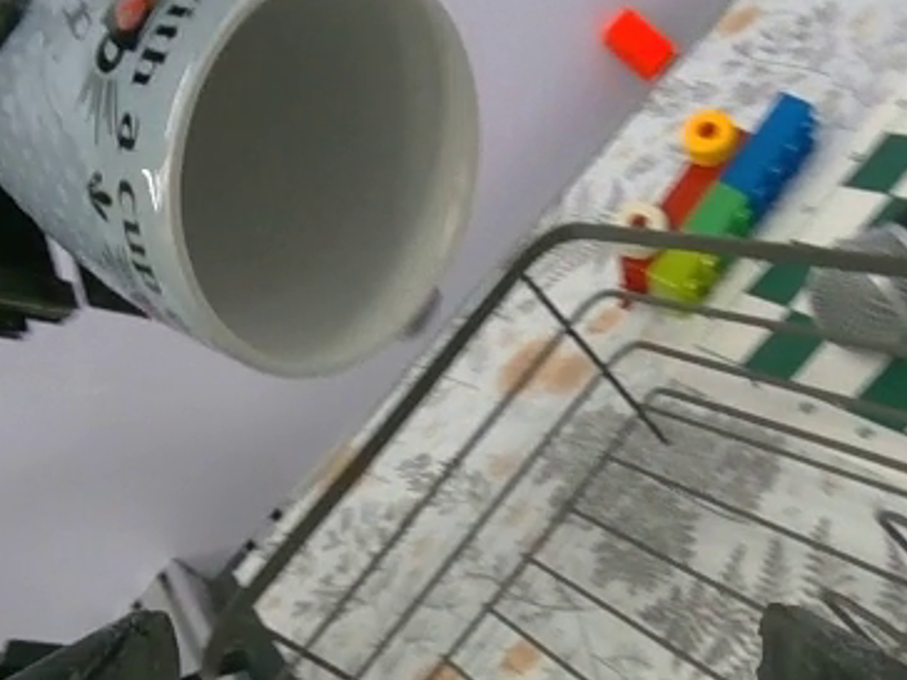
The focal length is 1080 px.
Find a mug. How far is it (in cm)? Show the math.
Location: (265, 83)
Opposite edges: (24, 17), (458, 234)
Span in pixels = √((458 - 24)² + (234 - 17)²) = 485 px
Actual span ≈ 8.2 cm
Depth = focal length × actual span / span in pixels = 1080 × 8.2 / 485 = 18.3 cm
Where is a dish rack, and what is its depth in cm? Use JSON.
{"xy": [509, 594], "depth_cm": 53.3}
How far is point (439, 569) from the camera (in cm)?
58.7
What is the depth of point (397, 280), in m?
0.192
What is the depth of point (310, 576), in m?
0.674
